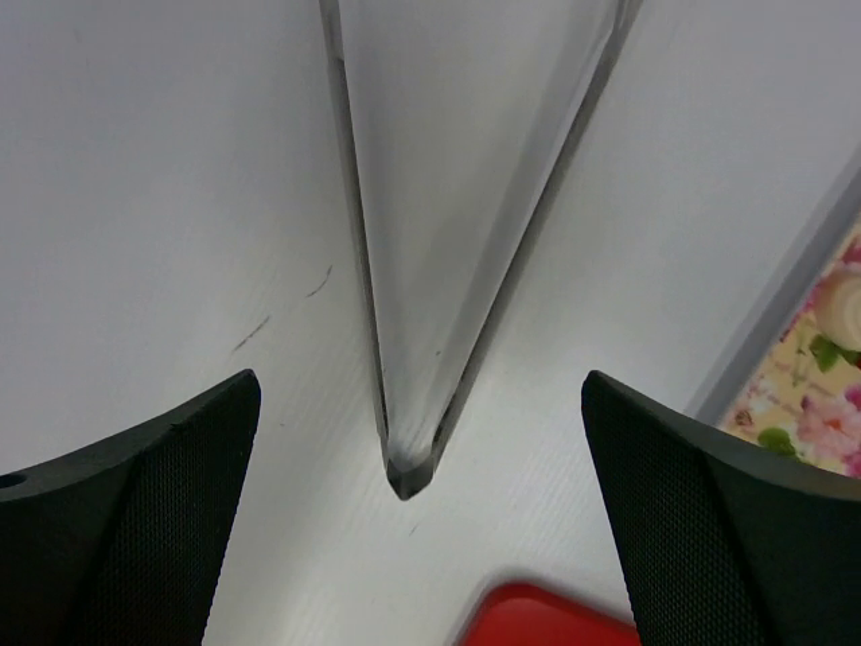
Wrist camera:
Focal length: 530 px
Please indicate whether the flowered tray at (797, 409) is to the left or right of the robot's gripper in the image.
Right.
To reach the flowered tray at (797, 409), which vertical direction in the picture must the red lid at (518, 615) travel?
Up.
Looking at the image, are the gripper's fingertips to the left or to the right of the red lid at (518, 615)?
Left.
